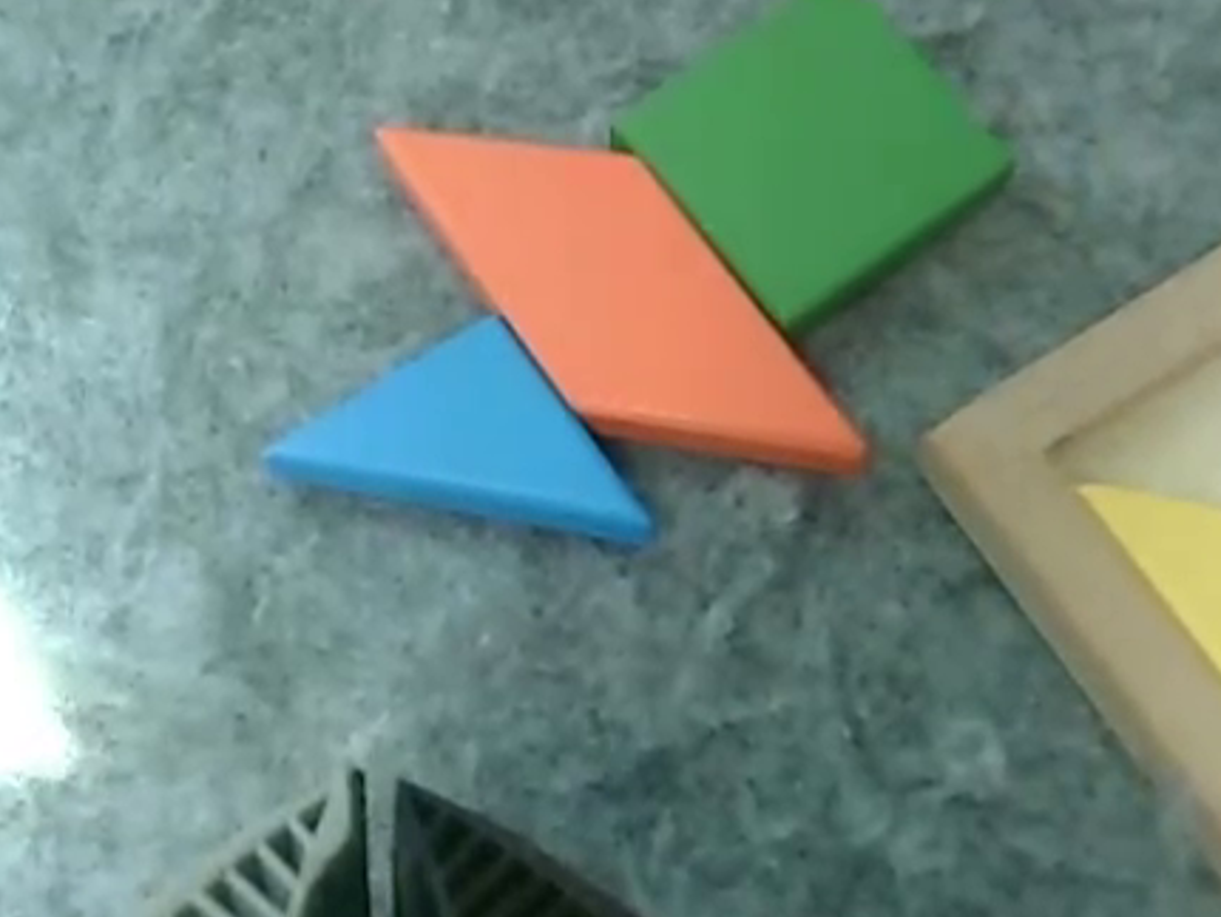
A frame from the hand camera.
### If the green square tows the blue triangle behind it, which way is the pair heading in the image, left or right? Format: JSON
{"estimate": "right"}

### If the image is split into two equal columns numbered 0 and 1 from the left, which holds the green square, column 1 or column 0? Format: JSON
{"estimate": "column 1"}

